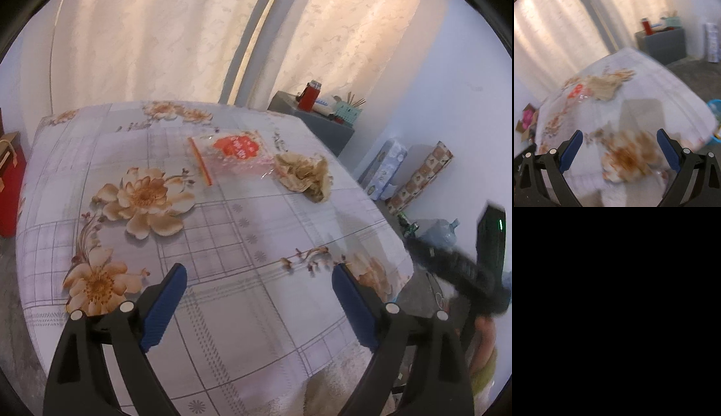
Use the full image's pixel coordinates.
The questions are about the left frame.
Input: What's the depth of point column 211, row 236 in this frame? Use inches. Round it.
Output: around 9 inches
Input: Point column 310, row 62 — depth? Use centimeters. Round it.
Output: around 99 centimeters
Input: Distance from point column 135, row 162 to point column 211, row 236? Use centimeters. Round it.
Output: around 17 centimeters
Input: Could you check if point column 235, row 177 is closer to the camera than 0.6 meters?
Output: yep
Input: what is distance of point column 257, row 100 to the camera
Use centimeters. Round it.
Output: around 99 centimeters
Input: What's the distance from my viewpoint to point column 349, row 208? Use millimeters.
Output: around 355 millimeters
